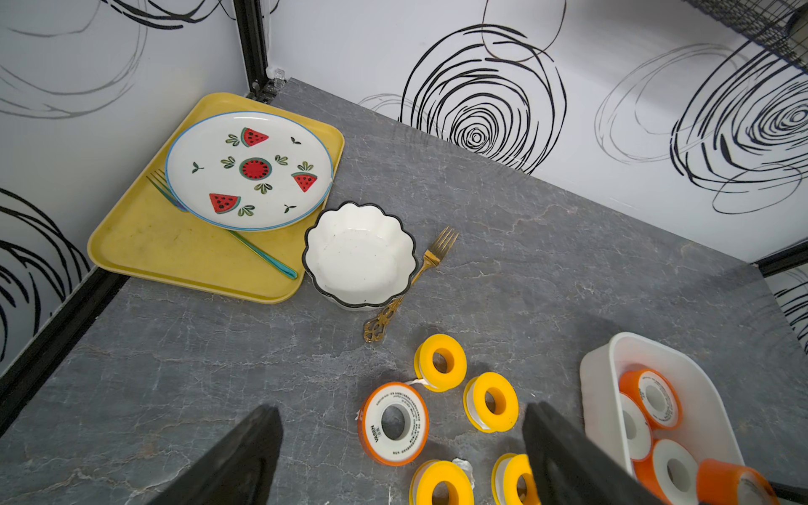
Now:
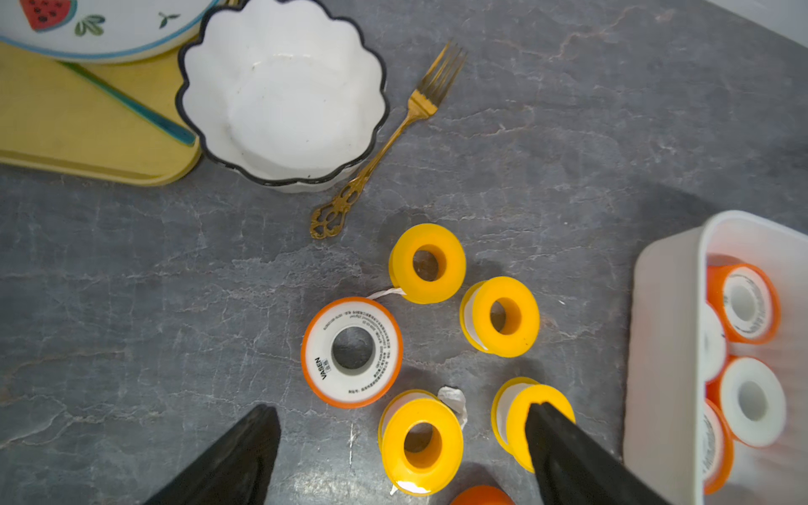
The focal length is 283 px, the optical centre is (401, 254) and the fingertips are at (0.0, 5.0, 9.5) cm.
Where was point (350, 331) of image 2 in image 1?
[390, 409]
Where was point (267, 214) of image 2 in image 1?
[336, 324]
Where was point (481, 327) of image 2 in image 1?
[479, 408]
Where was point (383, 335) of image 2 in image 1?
[415, 411]
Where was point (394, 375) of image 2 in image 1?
[423, 441]
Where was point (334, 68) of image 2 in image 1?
[381, 237]
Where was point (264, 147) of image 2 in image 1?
[339, 281]
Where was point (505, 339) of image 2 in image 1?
[497, 418]
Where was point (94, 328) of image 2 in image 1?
[217, 400]
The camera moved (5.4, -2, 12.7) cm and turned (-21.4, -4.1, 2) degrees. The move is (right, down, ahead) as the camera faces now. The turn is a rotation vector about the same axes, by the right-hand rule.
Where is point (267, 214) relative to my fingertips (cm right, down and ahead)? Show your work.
In image 1: (336, 324)
Lens distortion: small
Corrected for the turn = (336, 324) rotated by (21.4, 4.1, -2) degrees = (359, 218)
Disparity in x = 359 - 267 = 92 px
Pixels from centre = 359 - 401 = -42 px
Depth = (focal length * move right - pixels from centre * move ahead) / disparity = (283 * 5.4 - (-42) * 12.7) / 92 = (1528.2 - (-533.4)) / 92 = 2061.6 / 92 = 22.4 cm
Right of the camera: about -10.6 cm
Down from the camera: about -3.0 cm
From the fingertips = (right, down, depth) - fingertips = (-10.6, -3.0, 22.4) - (0.0, 5.0, 9.5) = (-10.6, -8.0, 12.9) cm
If I closed now, would that point be between the fingertips? no
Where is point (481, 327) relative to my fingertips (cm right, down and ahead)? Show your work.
In image 1: (479, 408)
Lens distortion: small, but non-square pixels can throw off triangulation
Estimated depth: about 21.6 cm
Right of the camera: about 6.1 cm
Down from the camera: about 5.2 cm
From the fingertips = (right, down, depth) - fingertips = (6.1, 5.2, 21.6) - (0.0, 5.0, 9.5) = (6.1, 0.2, 12.1) cm
If I closed now, would that point be between the fingertips? no
